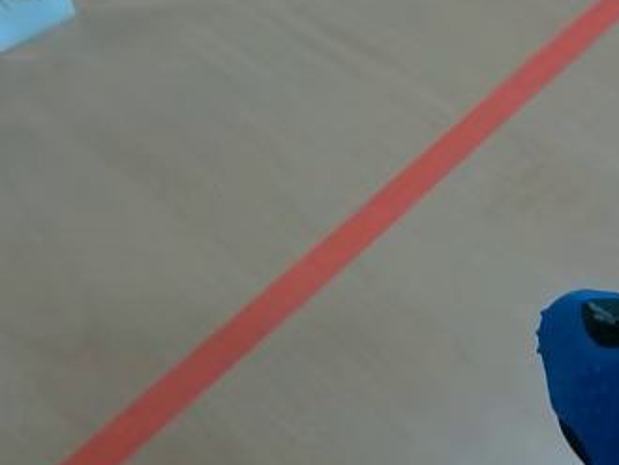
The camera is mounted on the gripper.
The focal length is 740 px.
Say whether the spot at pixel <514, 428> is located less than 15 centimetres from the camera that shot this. no
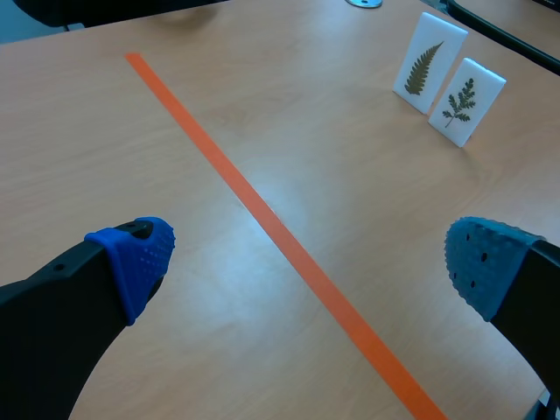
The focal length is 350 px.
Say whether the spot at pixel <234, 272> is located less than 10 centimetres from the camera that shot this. no
